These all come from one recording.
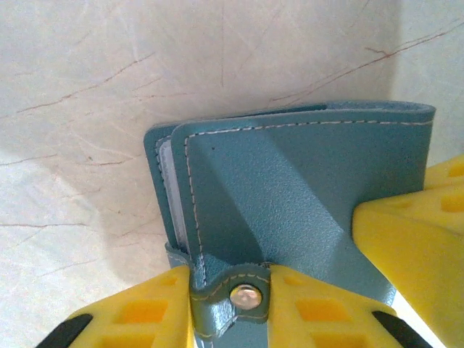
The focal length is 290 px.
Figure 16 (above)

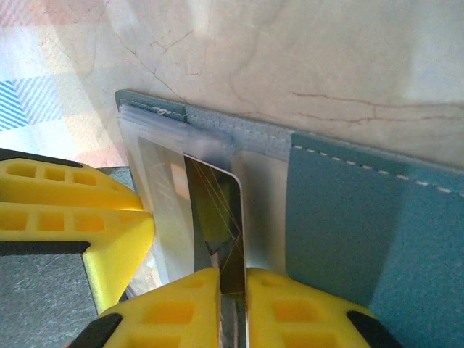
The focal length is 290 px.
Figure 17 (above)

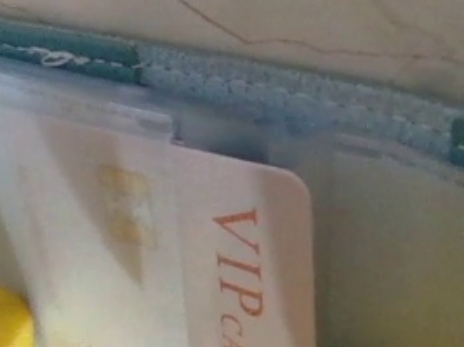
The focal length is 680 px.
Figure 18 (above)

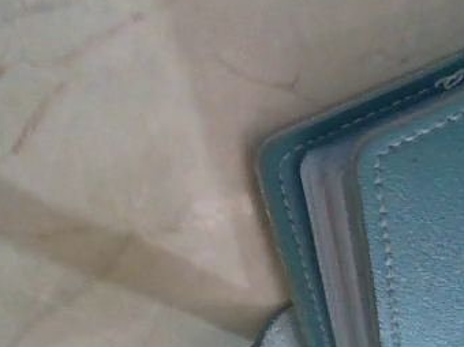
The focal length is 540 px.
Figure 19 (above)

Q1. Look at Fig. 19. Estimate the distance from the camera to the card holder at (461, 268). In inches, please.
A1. Estimated at 4.2 inches.

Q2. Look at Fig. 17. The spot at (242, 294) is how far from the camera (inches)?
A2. 3.6 inches.

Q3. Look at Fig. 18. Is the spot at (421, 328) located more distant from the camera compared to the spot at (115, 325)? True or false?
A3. false

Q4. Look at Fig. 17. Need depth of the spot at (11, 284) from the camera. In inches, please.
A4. I'd estimate 3.2 inches.

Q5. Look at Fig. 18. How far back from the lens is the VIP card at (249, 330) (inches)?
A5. Close to 3.4 inches.

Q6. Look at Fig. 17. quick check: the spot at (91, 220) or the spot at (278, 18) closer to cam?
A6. The spot at (278, 18) is closest.

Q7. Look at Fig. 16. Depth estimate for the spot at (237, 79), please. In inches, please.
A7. Somewhere near 3.4 inches.

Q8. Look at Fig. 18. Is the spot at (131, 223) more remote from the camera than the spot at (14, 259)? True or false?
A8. false

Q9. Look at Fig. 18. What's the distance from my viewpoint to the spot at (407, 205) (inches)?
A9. 3.0 inches or so.

